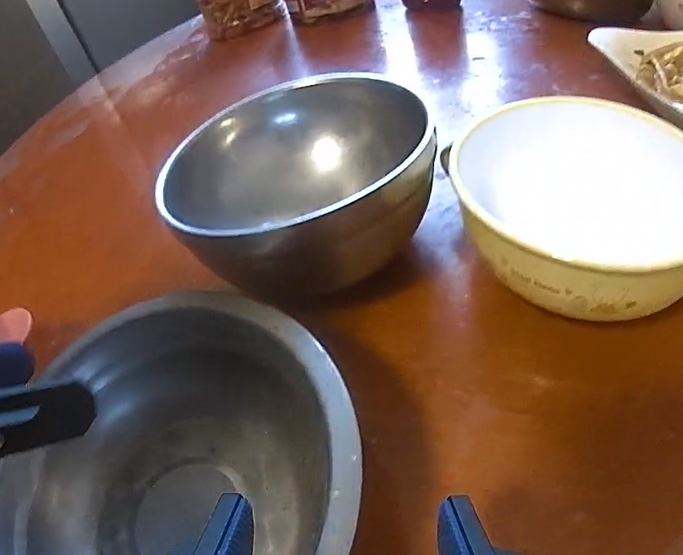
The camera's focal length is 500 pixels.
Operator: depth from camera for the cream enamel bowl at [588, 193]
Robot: around 204 millimeters
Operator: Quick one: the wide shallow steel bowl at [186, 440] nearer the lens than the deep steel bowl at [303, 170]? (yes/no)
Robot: yes
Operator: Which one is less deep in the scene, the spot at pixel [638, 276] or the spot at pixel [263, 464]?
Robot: the spot at pixel [638, 276]
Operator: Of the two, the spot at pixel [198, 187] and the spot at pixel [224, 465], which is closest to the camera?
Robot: the spot at pixel [224, 465]
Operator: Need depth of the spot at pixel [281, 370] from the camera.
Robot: around 166 millimeters
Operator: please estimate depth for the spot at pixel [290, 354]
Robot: around 157 millimeters
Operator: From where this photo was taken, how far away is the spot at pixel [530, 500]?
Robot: around 140 millimeters
